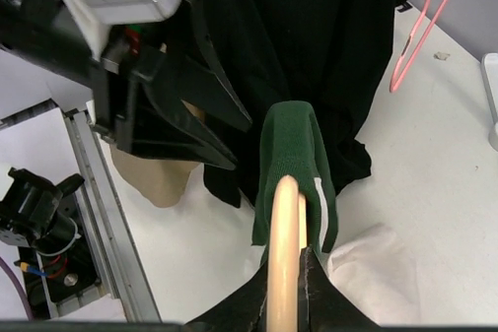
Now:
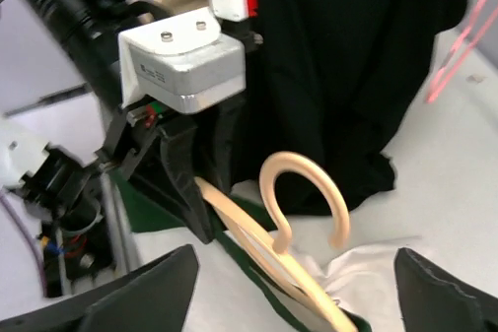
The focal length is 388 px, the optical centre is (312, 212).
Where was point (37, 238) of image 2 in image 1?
[16, 265]
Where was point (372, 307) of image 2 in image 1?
[359, 295]
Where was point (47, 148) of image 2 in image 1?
[11, 173]
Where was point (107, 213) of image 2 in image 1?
[86, 230]
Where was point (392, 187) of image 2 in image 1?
[369, 174]
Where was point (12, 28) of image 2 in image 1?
out of view
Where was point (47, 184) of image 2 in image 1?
[18, 209]
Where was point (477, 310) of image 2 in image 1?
on the gripper
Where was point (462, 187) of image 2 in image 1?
[436, 166]
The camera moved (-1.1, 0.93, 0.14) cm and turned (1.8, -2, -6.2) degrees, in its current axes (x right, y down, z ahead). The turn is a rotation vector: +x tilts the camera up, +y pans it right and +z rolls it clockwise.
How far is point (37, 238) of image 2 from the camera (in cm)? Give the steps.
In image 1: (16, 265)
Lens distortion: small
With the camera's turn undone = (16, 265) rotated by (-1.8, 2, 6.2) degrees = (31, 245)
Disparity in y = 245 - 238 = 7 px, too small to triangulate
Estimated depth ~ 57.2 cm
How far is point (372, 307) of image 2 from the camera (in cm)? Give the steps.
In image 1: (359, 295)
Lens distortion: small
With the camera's turn undone = (359, 295) rotated by (-1.8, 2, 6.2) degrees = (363, 314)
Disparity in x = 363 - 372 = -9 px, too small to triangulate
Estimated depth ~ 52.4 cm
